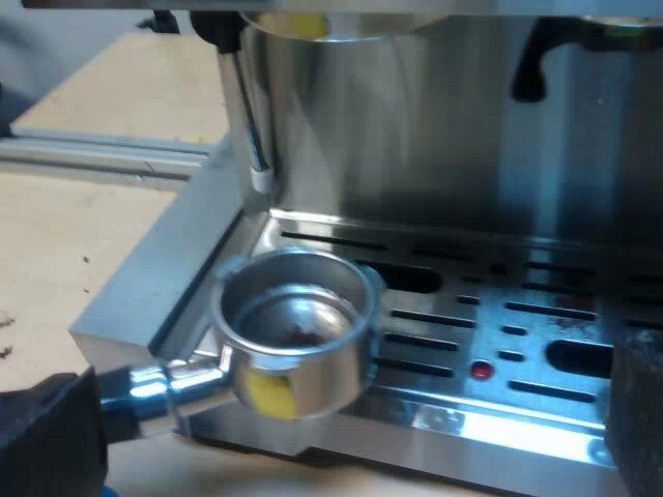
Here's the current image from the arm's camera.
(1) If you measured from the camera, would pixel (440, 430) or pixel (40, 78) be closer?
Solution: It's pixel (440, 430).
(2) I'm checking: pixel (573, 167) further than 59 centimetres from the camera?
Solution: No.
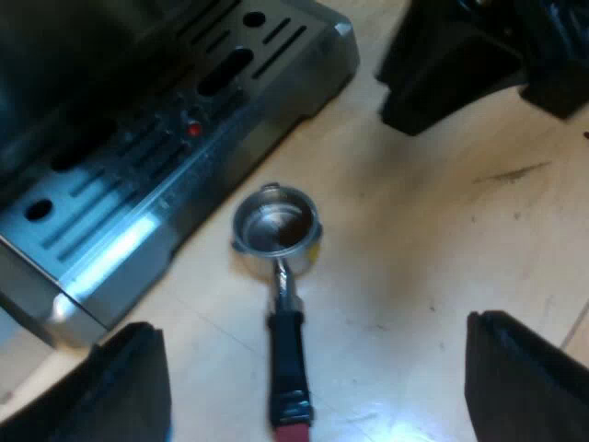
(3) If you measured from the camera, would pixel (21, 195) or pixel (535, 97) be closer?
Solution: It's pixel (535, 97).
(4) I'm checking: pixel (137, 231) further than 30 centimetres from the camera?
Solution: Yes.
